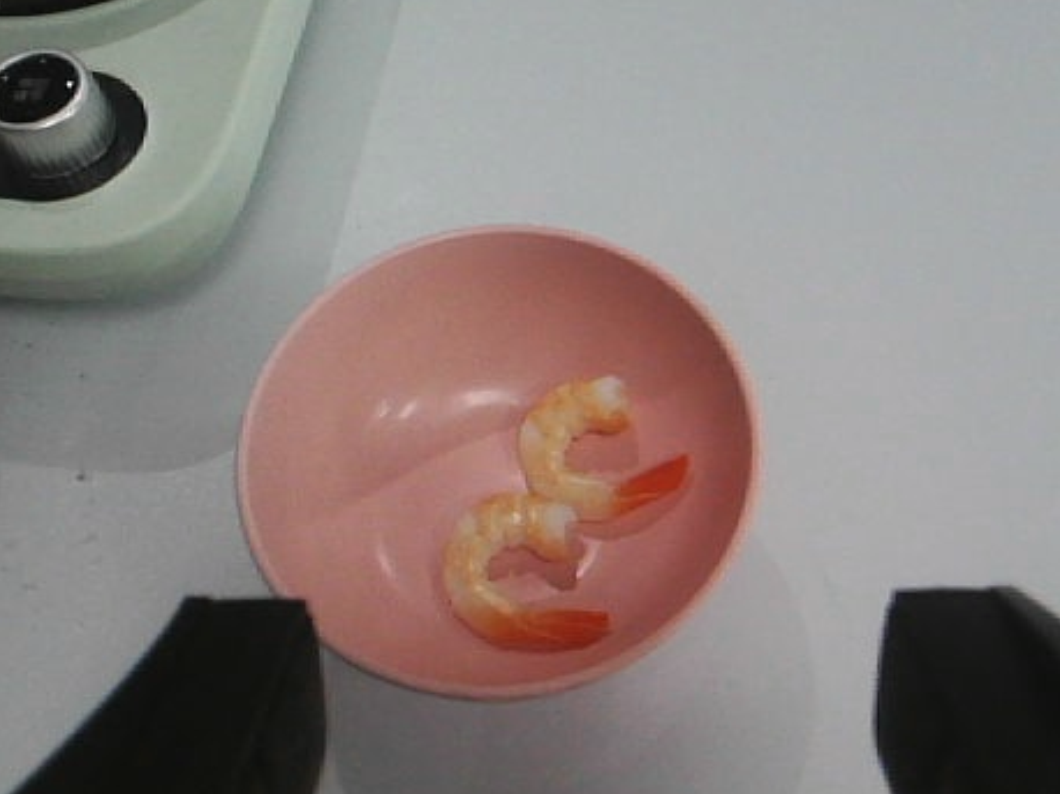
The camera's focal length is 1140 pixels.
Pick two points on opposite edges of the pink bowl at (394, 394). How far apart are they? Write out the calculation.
Real size ≈ 13.3 cm
Edges: (239, 462), (755, 462)
Apparent size = 755 - 239 = 516 px
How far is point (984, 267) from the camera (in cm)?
39.2
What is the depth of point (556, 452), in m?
0.342
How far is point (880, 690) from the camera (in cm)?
11.1
